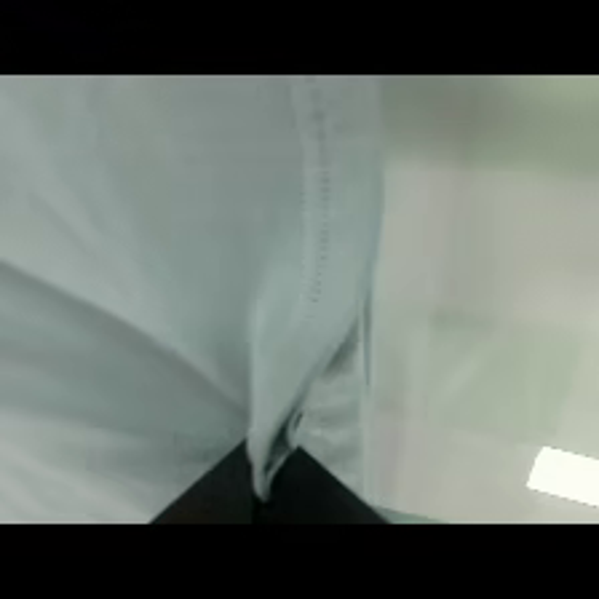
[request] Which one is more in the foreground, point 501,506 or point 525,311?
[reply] In the depth comparison of point 501,506 and point 525,311, the closer one is point 525,311.
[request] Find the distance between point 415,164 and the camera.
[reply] Point 415,164 appears at a camera distance of 16.0 cm.
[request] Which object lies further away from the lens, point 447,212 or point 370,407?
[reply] Measured from the camera, the farther of point 447,212 and point 370,407 is point 370,407.
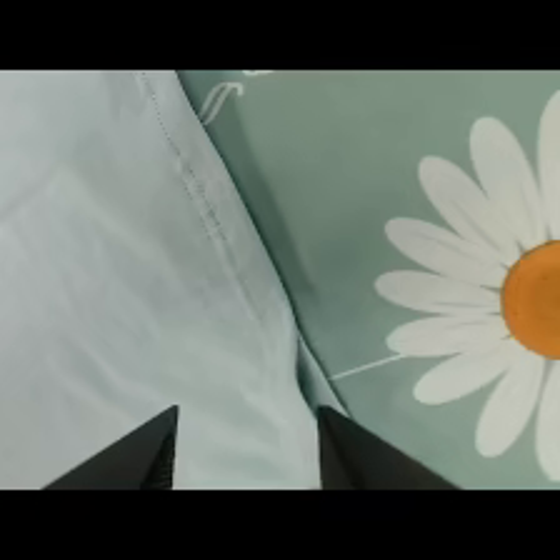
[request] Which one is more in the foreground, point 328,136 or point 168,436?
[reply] In the depth comparison of point 328,136 and point 168,436, the closer one is point 168,436.
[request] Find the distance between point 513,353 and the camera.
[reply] Point 513,353 appears at a camera distance of 19.0 cm.
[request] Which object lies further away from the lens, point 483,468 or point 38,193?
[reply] Measured from the camera, the farther of point 483,468 and point 38,193 is point 38,193.
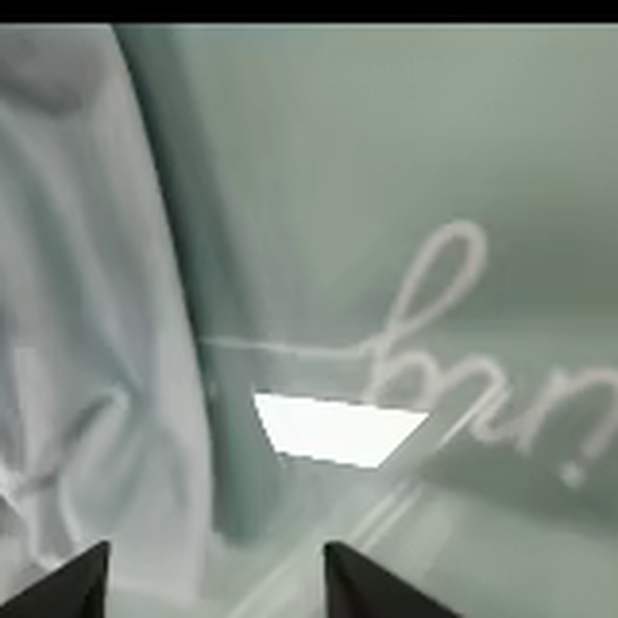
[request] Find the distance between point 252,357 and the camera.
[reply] Point 252,357 appears at a camera distance of 18.1 cm.
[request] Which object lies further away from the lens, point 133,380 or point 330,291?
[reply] Measured from the camera, the farther of point 133,380 and point 330,291 is point 133,380.
